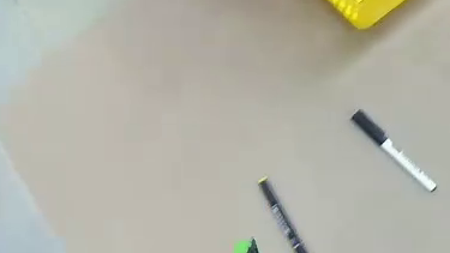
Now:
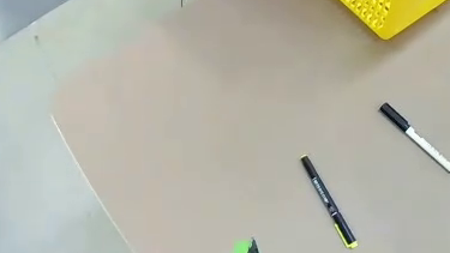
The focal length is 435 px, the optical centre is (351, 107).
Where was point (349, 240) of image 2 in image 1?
out of view
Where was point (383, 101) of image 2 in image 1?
[357, 107]
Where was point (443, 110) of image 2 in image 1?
[427, 115]
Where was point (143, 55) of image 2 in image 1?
[85, 62]
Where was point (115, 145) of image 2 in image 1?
[61, 171]
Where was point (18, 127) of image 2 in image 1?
[1, 95]
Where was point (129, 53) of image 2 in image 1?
[70, 60]
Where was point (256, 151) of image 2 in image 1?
[209, 175]
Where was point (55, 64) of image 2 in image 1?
[35, 24]
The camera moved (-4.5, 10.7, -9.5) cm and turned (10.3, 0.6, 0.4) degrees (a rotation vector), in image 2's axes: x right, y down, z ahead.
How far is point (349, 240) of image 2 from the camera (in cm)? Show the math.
In image 1: out of view, so can't triangulate
Depth ≈ 51.9 cm
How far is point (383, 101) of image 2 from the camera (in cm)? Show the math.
In image 1: (357, 107)
Lens distortion: small
With the camera's turn undone = (357, 107) rotated by (-10.3, -0.6, -0.4) degrees = (353, 186)
Shift in y = 186 − 101 = 85 px
Pixels from centre = 186 − 107 = 79 px
Depth = (focal length × move down − pixels from centre × move ahead) / shift = (435 × 10.7 − 79 × (-9.5)) / 85 = (4654.5 − (-750.5)) / 85 = 5405 / 85 = 63.6 cm
